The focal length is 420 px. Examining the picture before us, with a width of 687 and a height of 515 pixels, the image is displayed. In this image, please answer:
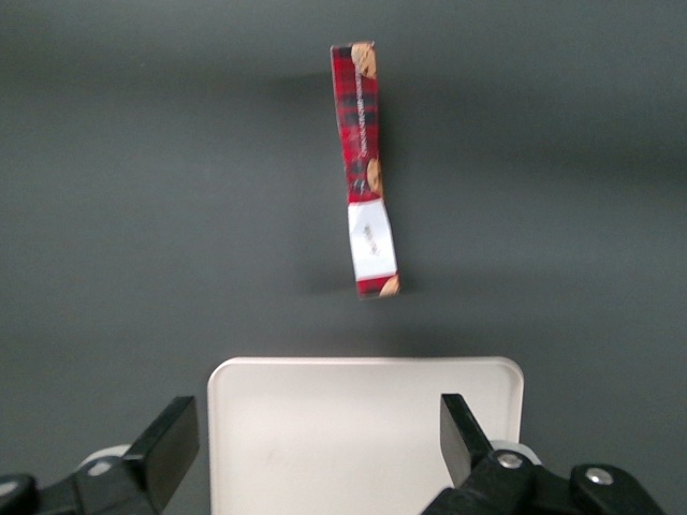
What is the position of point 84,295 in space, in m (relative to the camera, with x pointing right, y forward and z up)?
(-0.285, 0.449, -0.035)

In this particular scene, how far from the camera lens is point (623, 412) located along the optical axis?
1.616 ft

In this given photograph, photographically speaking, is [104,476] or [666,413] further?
[666,413]

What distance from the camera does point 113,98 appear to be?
0.42m

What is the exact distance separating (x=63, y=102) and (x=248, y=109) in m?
0.19

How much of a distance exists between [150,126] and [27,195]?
151 millimetres

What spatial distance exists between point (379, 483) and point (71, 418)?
362 mm

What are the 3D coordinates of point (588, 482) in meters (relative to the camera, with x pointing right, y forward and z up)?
(0.054, 0.093, -0.049)

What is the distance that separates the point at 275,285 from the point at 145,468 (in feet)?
1.15

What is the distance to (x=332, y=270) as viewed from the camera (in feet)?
1.52

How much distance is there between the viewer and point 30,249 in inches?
17.41

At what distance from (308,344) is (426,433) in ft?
0.58

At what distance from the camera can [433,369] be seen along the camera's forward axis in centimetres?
48.4

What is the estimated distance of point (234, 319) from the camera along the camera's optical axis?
46.2cm

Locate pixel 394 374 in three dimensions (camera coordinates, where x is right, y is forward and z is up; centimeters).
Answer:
(5.6, 48.3, -13.0)

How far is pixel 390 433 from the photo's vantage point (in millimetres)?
491

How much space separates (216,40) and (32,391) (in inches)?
16.92

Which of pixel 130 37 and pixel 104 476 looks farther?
pixel 130 37

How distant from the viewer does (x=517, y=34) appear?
16.86 inches

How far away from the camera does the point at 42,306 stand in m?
0.45
